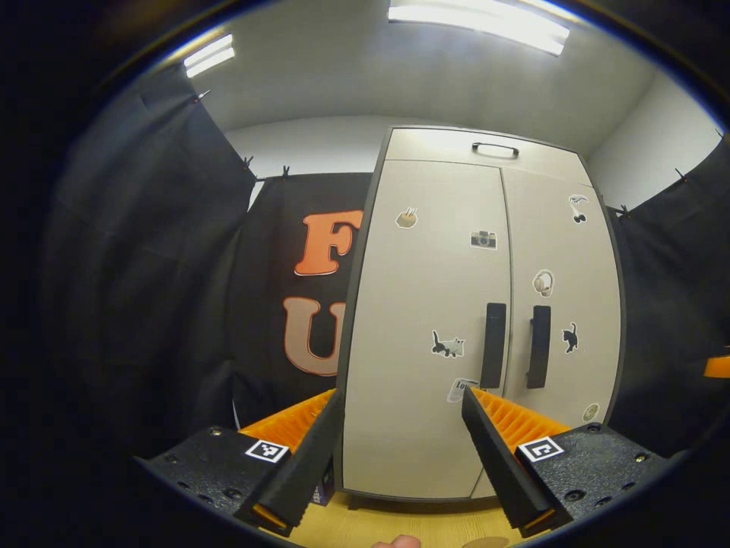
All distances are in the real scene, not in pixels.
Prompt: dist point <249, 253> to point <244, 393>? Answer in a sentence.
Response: The distance is about 25.8 inches.

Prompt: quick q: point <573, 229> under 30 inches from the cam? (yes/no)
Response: yes

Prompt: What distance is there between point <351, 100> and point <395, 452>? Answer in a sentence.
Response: That's roughly 98.5 inches.

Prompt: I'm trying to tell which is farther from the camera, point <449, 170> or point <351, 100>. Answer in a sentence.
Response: That would be point <351, 100>.

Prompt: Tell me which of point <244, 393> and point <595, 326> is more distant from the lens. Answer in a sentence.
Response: My answer is point <244, 393>.

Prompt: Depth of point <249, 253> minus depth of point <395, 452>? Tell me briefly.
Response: by 26.1 inches

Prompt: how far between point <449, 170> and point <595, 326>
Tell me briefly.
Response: Best guess: 17.2 inches.

